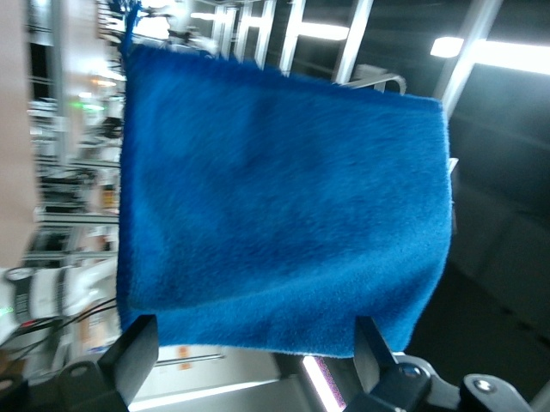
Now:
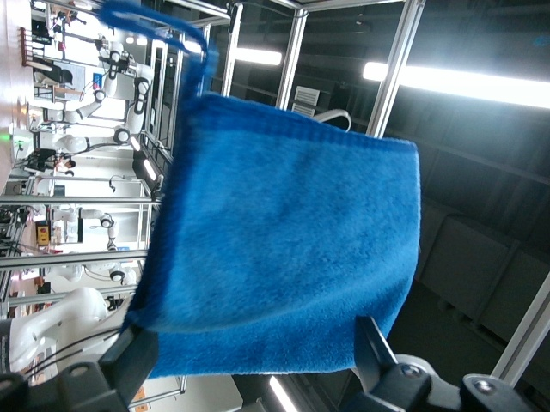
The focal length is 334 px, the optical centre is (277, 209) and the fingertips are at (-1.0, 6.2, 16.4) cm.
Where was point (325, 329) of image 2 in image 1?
[339, 313]
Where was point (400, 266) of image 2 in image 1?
[423, 246]
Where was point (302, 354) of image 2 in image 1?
[311, 336]
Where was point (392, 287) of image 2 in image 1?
[419, 272]
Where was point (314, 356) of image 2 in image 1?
[325, 340]
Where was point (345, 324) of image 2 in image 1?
[362, 308]
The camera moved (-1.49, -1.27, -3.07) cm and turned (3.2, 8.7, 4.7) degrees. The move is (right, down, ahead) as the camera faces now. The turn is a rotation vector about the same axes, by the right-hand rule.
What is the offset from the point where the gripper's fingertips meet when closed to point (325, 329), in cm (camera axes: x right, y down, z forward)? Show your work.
In image 1: (339, 313)
Lens distortion: small
Without the rotation = (339, 313) rotated by (-3.2, -8.7, -4.7) degrees = (297, 328)
Disparity in x = 297 - 325 = -28 px
Pixels from centre = 297 - 277 = 20 px
Depth = (focal length * move right - pixels from centre * move ahead) / disparity = (334 * (-1.49) - 20 * (-3.07)) / (-28) = (-497.66 - (-61.4)) / (-28) = -436.26 / (-28) = 15.6 cm
Right of the camera = (x - centre x) * depth / focal length = (325 - 277) * 15.6 / 334 = 2.2 cm
Down from the camera = (y - centre y) * depth / focal length = (329 - 209) * 15.6 / 334 = 5.6 cm
Offset = (right, down, depth) - fingertips = (2.2, 5.6, 15.6) - (-1.0, 6.2, 16.4) = (3.2, -0.6, -0.8) cm
Between the fingers? maybe
